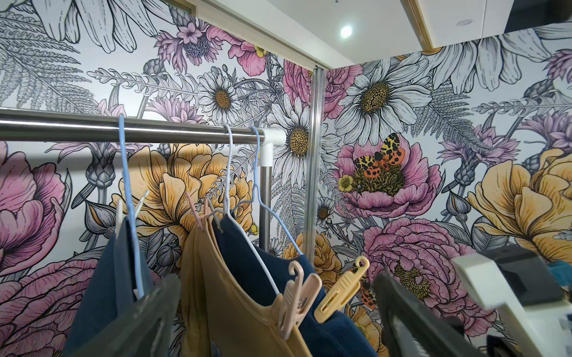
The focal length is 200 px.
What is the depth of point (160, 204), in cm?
42.8
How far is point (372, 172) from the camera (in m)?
0.670
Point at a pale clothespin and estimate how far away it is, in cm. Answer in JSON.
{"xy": [344, 289], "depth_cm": 20.1}
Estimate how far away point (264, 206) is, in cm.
34.1
